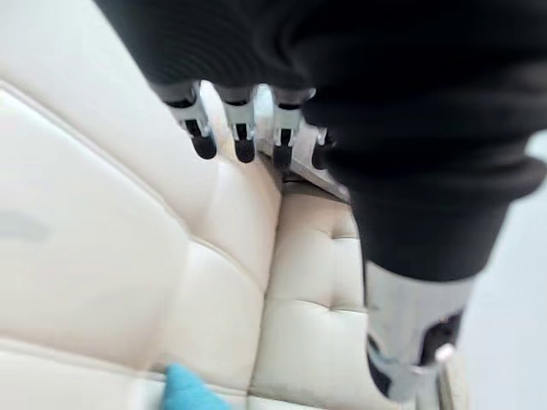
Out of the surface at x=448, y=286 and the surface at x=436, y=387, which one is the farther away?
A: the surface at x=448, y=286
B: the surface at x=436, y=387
B: the surface at x=436, y=387
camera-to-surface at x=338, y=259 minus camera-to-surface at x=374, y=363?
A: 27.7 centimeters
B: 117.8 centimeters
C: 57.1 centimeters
C: 57.1 centimeters
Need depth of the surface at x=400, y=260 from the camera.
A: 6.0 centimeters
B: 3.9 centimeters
A: 6.0 centimeters
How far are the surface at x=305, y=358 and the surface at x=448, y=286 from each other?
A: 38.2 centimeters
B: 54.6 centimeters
B: 54.6 centimeters
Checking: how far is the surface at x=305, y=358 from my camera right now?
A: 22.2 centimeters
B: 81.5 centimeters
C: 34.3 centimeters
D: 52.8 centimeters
D: 52.8 centimeters
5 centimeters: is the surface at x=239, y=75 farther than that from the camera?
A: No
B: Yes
B: Yes
